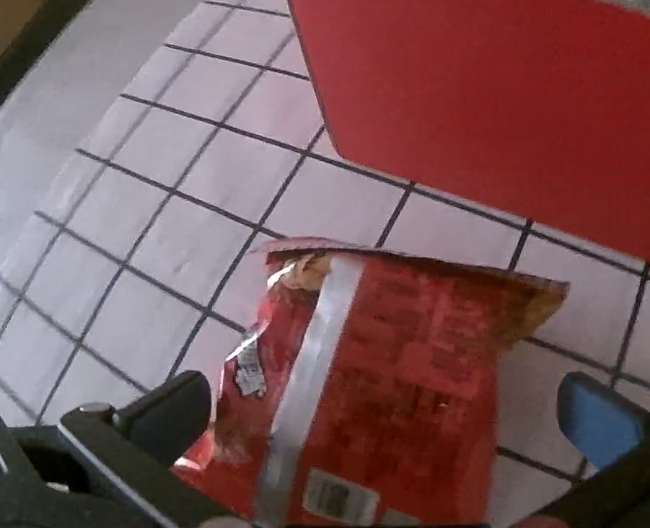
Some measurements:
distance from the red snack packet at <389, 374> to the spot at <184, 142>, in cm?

Best guess: 16.7 centimetres.

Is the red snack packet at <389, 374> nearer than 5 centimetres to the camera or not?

No.

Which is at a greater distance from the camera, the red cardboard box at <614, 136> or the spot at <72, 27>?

The spot at <72, 27> lies farther out.

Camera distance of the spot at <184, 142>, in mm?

About 240 millimetres.

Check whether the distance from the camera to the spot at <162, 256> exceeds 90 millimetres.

Yes.

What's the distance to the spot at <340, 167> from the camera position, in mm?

Approximately 214 millimetres.

